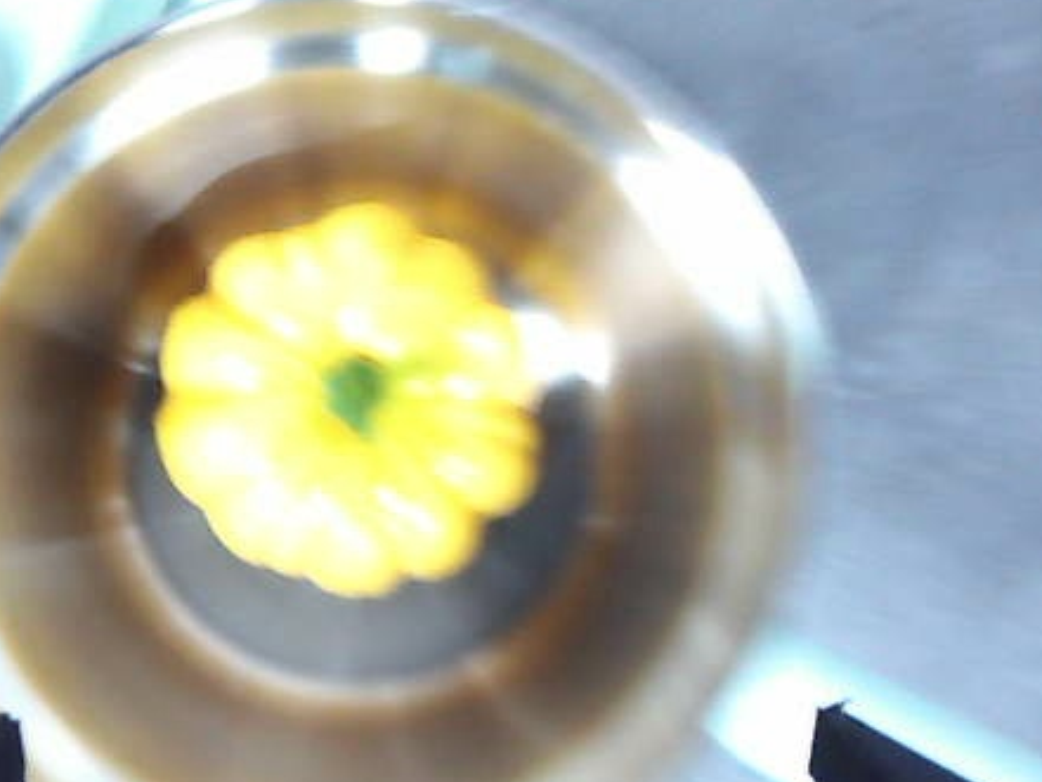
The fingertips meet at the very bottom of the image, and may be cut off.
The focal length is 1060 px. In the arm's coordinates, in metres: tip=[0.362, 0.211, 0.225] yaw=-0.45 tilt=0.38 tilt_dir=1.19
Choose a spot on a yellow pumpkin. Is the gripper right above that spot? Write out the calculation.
Yellow pumpkin: at (346, 400)
Where the gripper would land: (430, 638)
Offset right in the image ~ -0.017 m
Offset up in the image ~ 0.047 m
Image right, in the arm's axes = (cos(yaw), sin(yaw)) = (cos(-0.45), sin(-0.45)) = (0.900, -0.435)
Image up, in the arm's axes = (-sin(yaw), cos(yaw)) = (0.435, 0.900)
Move = offset right * image right + offset up * image up = -0.017 * (0.900, -0.435) + 0.047 * (0.435, 0.900) = (0.005, 0.050) m
New position = tip + move = (0.362, 0.211) + (0.005, 0.050) = (0.367, 0.261) m
Length of the move = sqrt(0.005**2 + 0.050**2) = 0.050 m
Lined up (within 0.02 m)? 0.050 >= 0.02, so no
